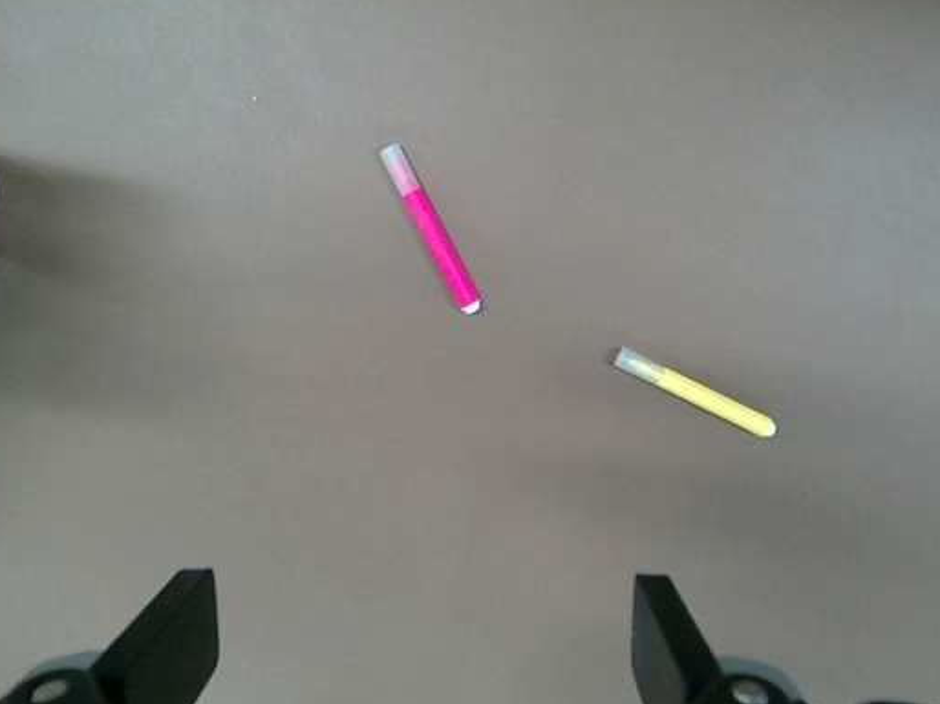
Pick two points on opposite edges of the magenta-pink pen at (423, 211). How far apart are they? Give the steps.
Actual size ≈ 13.2 cm
Edge pixels: (390, 147), (474, 311)
Apparent size = √((474 − 390)² + (311 − 147)²) = 184 px
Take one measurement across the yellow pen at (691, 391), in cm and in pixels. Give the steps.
Actual size ≈ 13.4 cm
Edge pixels: (617, 355), (775, 432)
Apparent size = √((775 − 617)² + (432 − 355)²) = 176 px
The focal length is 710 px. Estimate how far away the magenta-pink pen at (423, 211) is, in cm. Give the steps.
Depth = focal length × actual size / apparent size = 710 × 13.2 / 184 = 50.9 cm
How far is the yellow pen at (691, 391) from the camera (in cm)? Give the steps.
Depth = focal length × actual size / apparent size = 710 × 13.4 / 176 = 54.1 cm
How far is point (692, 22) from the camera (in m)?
0.49
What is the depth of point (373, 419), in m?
0.55
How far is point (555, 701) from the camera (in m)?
0.59
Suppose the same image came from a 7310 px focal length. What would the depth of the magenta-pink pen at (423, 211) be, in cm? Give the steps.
Depth = focal length × actual size / apparent size = 7310 × 13.2 / 184 = 524.4 cm
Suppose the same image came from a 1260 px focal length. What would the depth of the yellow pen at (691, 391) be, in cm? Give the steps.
Depth = focal length × actual size / apparent size = 1260 × 13.4 / 176 = 95.9 cm
